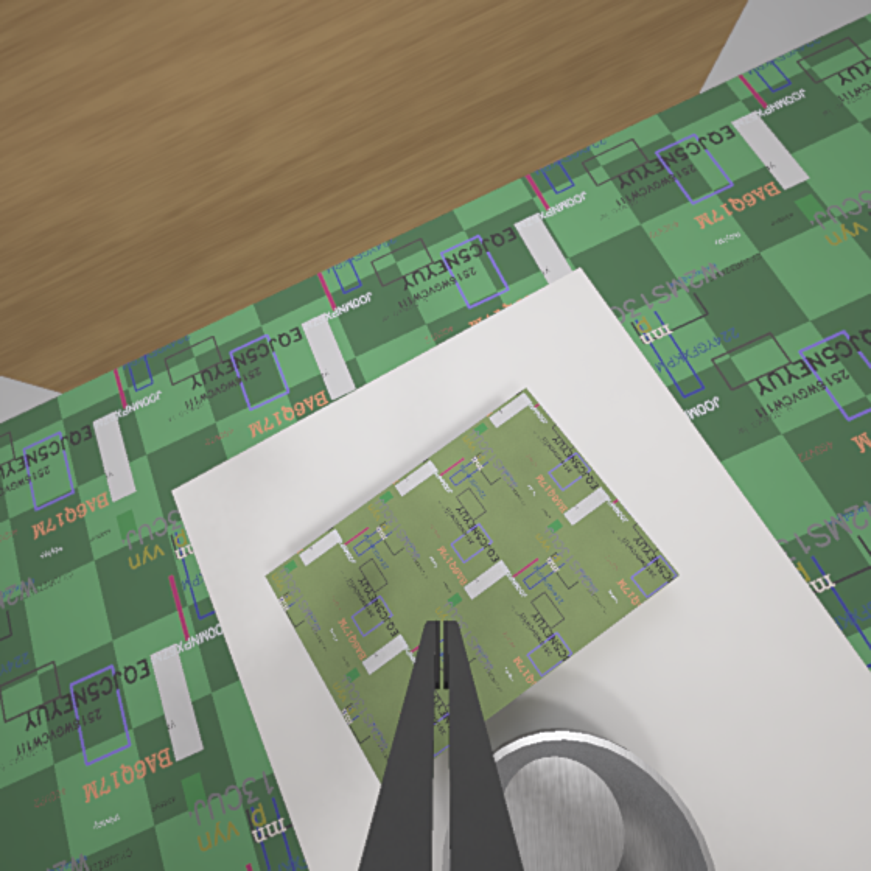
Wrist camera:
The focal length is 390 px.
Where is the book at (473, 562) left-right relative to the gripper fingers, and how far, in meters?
right 0.017
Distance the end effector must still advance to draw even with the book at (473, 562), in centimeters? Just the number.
6.5
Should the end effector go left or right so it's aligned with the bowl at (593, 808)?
right
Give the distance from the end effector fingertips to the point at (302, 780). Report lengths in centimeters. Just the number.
18.6
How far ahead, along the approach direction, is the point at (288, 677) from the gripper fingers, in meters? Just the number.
0.045
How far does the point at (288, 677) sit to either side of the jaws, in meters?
left 0.090
